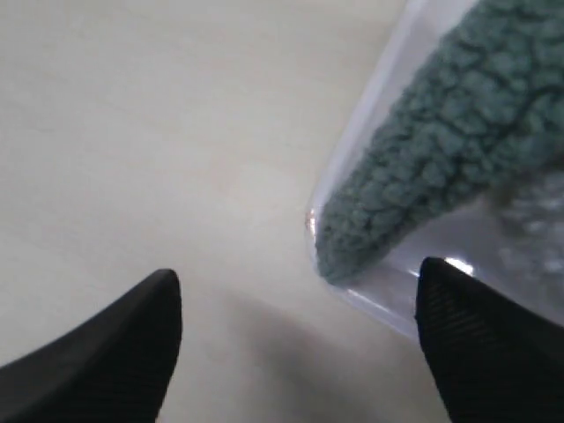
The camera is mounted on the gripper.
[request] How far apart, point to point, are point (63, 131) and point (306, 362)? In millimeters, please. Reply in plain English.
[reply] 174 mm
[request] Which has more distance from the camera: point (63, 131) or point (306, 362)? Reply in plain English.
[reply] The farther one is point (63, 131).
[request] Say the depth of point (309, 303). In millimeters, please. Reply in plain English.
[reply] Approximately 171 mm.
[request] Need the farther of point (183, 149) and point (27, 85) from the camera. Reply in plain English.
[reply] Point (27, 85), by depth.
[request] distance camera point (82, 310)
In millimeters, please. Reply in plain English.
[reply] Maybe 203 mm.
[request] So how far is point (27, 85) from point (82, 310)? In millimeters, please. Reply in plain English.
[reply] Around 138 mm.
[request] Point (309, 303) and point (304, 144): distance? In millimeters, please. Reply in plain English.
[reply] Estimated: 67 mm.
